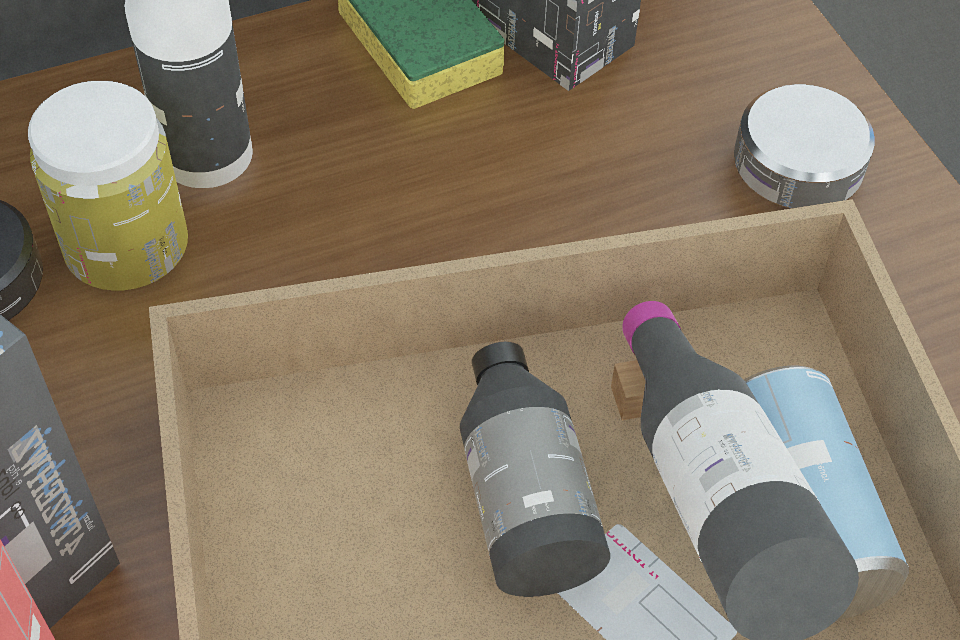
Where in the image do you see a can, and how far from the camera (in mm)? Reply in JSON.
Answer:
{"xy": [803, 146], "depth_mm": 897}

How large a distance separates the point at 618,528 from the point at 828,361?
0.171 meters

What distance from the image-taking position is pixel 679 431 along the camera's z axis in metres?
0.687

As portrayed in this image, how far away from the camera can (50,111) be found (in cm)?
79.9

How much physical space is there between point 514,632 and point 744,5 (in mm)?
512

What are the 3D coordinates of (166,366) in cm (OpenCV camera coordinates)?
(-16.3, 2.4, 74.2)

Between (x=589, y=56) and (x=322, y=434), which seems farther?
(x=589, y=56)

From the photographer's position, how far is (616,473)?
0.792 meters

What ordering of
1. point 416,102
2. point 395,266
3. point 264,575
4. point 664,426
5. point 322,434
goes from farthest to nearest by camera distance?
1. point 416,102
2. point 395,266
3. point 322,434
4. point 264,575
5. point 664,426

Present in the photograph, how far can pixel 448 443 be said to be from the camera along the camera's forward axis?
0.802 metres

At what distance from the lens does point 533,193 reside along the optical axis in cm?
91.6

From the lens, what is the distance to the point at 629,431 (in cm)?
80.8

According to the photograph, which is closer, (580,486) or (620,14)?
(580,486)

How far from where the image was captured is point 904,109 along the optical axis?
2079 mm

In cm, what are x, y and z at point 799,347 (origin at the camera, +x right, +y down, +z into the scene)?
(18.9, 1.6, 84.5)

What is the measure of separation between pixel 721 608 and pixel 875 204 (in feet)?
1.015

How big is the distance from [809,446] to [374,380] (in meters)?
0.251

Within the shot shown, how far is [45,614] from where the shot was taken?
0.723 meters

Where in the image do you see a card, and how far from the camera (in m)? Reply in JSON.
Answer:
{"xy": [644, 598], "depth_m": 0.748}
